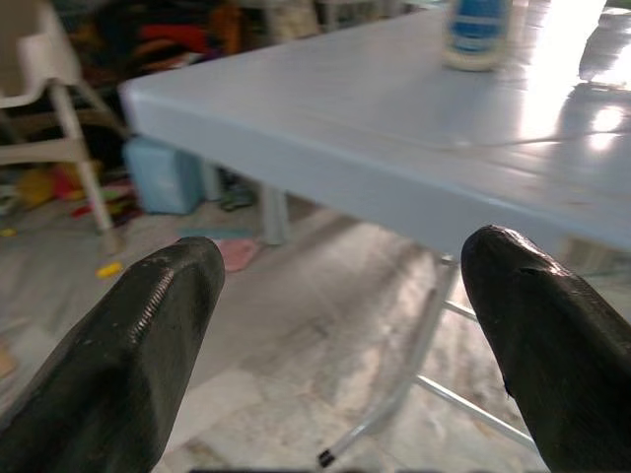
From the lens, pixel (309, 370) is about 983 millimetres away.
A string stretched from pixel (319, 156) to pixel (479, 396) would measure 856 millimetres.
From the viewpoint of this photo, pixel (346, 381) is 950 millimetres away.
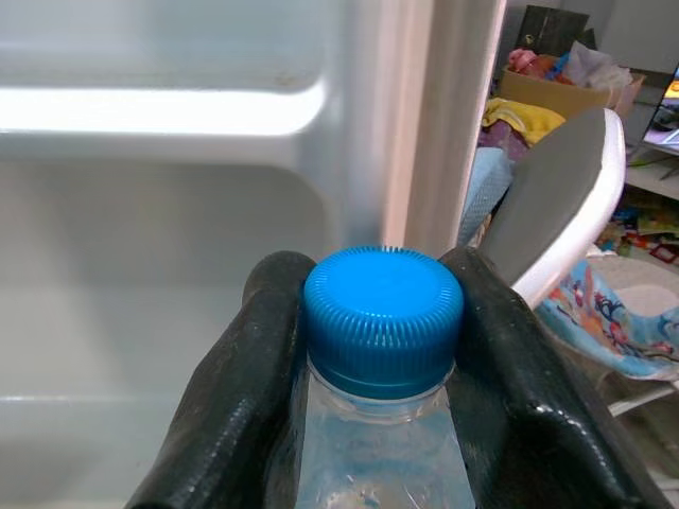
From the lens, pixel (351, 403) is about 80 millimetres away.
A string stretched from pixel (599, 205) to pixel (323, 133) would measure 276 millimetres.
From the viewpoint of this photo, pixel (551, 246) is 305 millimetres away.
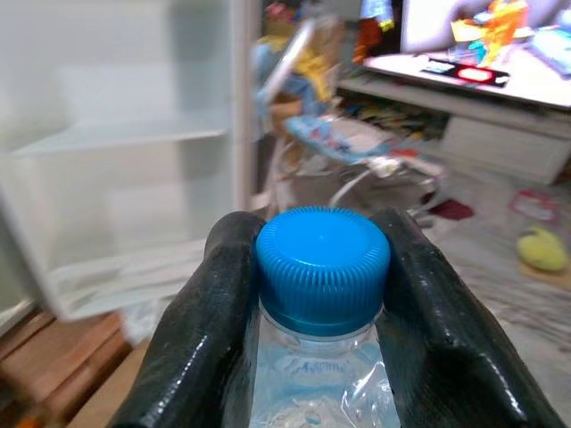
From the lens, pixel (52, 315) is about 783 millimetres away.
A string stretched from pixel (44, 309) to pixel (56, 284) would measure 204 millimetres.
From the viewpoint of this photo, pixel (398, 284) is 69 millimetres away.
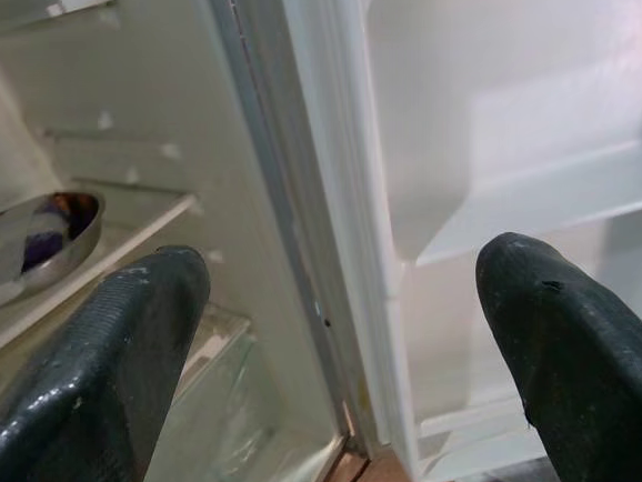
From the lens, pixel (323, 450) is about 646 millimetres away.
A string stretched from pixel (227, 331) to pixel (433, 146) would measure 328 millimetres.
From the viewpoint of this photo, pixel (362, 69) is 252 millimetres away.
